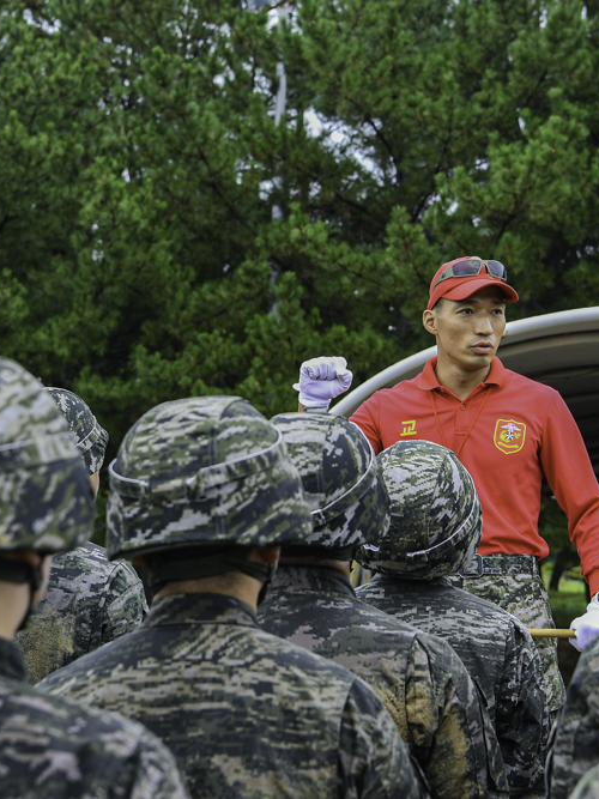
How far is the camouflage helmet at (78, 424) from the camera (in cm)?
454.7
